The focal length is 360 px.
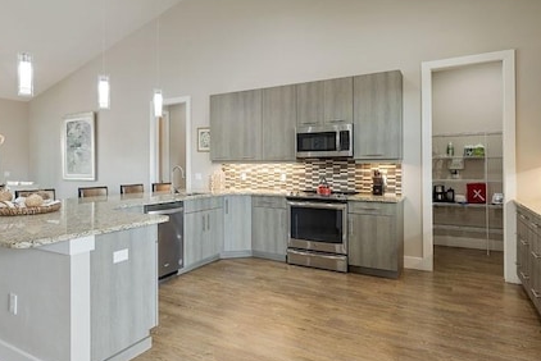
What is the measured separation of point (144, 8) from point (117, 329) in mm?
5593

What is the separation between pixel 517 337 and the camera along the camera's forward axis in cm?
283

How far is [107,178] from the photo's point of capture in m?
6.87

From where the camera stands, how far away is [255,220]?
16.3ft

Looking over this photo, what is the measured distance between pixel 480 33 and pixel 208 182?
4027 mm

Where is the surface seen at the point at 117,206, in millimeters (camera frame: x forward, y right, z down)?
(3127, -1391, 237)

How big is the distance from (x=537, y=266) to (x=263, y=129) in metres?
3.30

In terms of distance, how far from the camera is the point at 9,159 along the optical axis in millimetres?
7716

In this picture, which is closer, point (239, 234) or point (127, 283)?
point (127, 283)

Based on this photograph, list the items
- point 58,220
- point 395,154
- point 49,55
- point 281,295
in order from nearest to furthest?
1. point 58,220
2. point 281,295
3. point 395,154
4. point 49,55

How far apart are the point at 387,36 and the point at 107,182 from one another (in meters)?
5.51

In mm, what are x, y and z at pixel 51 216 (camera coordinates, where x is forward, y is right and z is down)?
(2312, -1492, 249)

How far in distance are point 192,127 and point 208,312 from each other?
11.6ft

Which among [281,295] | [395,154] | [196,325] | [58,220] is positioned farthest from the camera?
[395,154]

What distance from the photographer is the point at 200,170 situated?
5853 millimetres

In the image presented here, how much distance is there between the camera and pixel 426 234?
455 cm

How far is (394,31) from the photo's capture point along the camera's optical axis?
4654 millimetres

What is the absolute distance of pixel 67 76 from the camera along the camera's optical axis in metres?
7.37

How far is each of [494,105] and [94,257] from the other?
20.1ft

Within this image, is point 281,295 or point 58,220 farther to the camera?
point 281,295

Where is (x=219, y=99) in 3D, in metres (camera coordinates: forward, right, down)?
(5.40, -0.79, -1.23)

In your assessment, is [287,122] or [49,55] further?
[49,55]

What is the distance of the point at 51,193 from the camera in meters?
3.33
